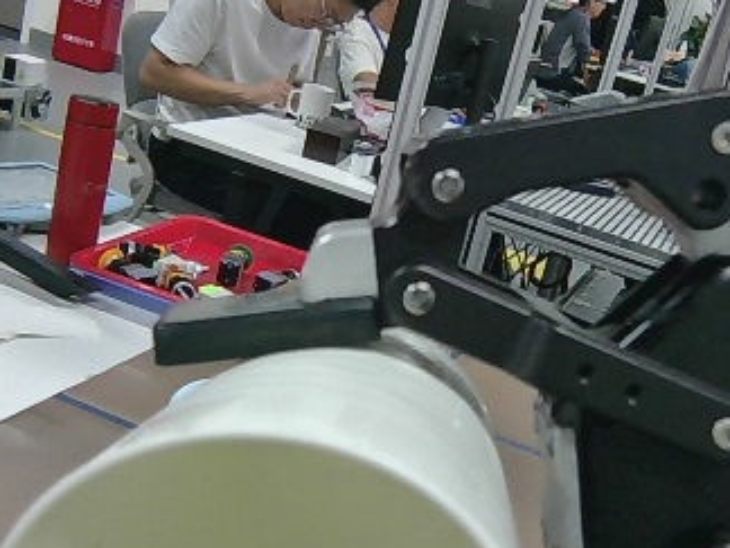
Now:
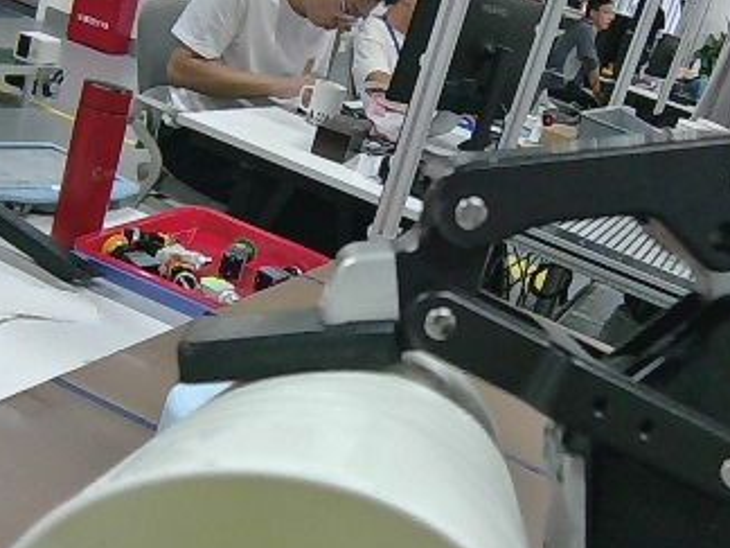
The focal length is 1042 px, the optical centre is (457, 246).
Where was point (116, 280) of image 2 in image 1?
[113, 294]
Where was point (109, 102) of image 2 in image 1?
[95, 116]
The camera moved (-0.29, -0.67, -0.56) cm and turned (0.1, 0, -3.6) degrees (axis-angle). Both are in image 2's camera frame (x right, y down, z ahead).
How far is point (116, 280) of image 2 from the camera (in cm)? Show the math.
Same point in image 1: (113, 294)
Lens distortion: small
Without the rotation = (113, 294) rotated by (-0.1, 0, 3.6) degrees = (111, 274)
Shift in y = 274 - 280 = -6 px, too small to triangulate
Estimated depth ≈ 127.8 cm
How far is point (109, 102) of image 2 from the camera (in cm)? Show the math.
Same point in image 1: (95, 116)
Lens distortion: small
Without the rotation = (95, 116) rotated by (-0.1, 0, 3.6) degrees = (104, 95)
Shift in y = 95 - 102 = -7 px, too small to triangulate
Estimated depth ≈ 127.1 cm
